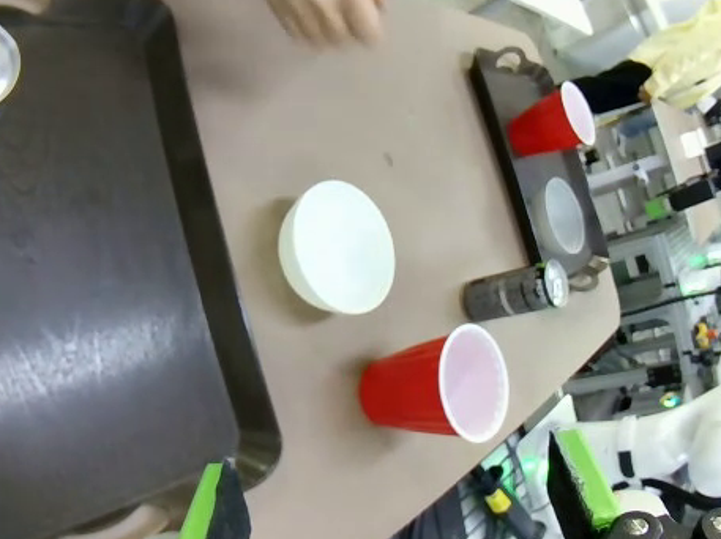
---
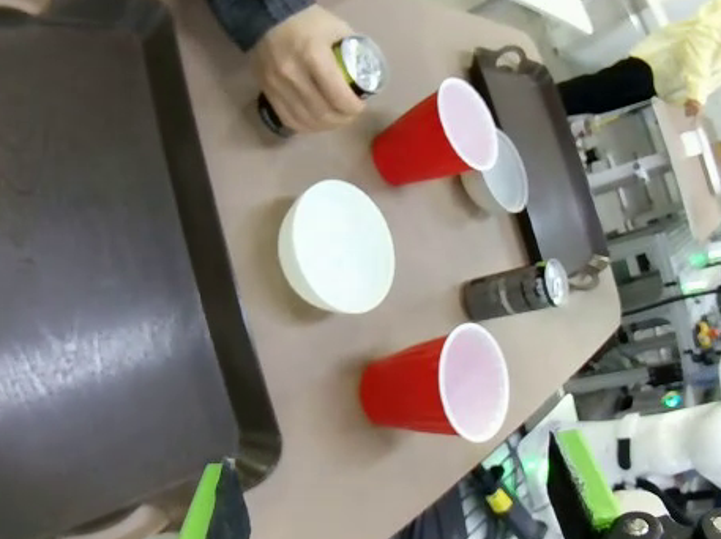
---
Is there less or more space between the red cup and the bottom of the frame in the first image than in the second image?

less

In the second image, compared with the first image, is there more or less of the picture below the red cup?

more

